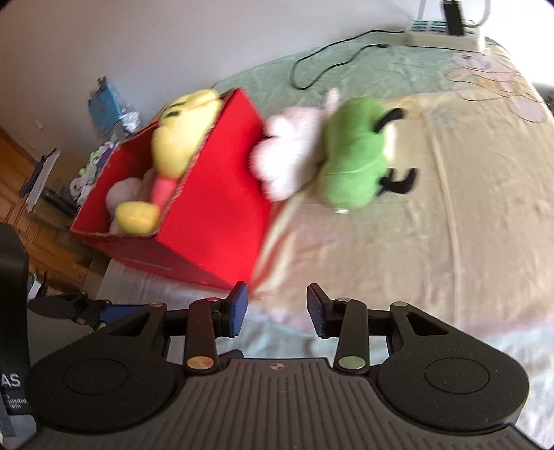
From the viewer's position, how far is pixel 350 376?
0.166 feet

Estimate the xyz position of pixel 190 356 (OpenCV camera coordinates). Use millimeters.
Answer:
(-23, 34, 58)

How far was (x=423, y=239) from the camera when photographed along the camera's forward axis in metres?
0.21

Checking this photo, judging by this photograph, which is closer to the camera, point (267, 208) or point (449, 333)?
point (449, 333)

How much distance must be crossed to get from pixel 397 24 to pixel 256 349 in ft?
2.25

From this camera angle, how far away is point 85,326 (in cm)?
12.2

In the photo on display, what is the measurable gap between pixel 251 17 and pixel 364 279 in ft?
2.15

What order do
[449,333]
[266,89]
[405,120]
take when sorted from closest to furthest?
[449,333] → [405,120] → [266,89]

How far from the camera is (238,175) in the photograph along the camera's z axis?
0.856 ft

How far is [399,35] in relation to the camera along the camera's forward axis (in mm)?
414

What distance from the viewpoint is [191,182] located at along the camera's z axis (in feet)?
0.68

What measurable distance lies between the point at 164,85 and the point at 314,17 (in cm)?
56.7

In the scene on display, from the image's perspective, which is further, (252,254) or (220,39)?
(220,39)

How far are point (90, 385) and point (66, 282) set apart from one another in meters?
2.88

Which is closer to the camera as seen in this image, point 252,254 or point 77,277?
point 252,254

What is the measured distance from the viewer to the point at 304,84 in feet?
1.49

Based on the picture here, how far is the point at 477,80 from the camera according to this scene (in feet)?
0.87

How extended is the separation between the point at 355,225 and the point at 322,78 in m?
0.33

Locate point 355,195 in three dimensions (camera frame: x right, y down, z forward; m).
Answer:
(0.068, -0.026, 0.221)

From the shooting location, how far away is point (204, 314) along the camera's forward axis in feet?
0.27

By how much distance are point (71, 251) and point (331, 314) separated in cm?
156.5

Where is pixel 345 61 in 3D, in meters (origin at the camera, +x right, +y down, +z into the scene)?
(0.137, -0.334, 0.439)

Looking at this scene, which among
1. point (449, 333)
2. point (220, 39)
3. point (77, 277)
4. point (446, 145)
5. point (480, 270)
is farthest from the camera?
point (77, 277)
